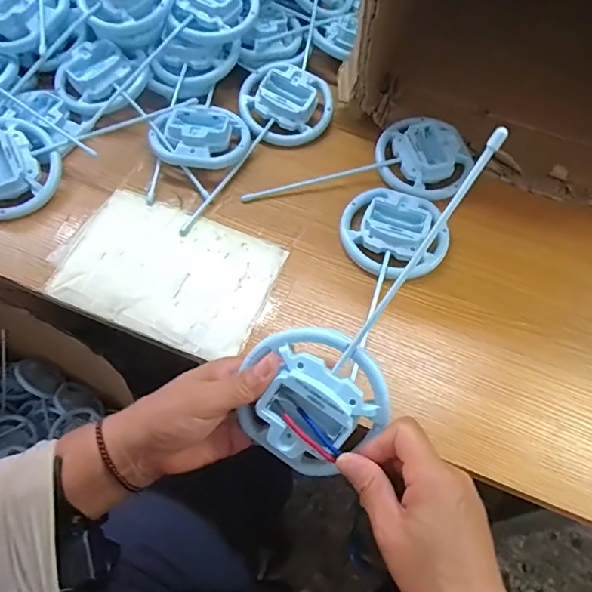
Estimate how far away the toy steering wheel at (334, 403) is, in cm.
31.2
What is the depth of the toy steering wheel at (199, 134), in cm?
52.2
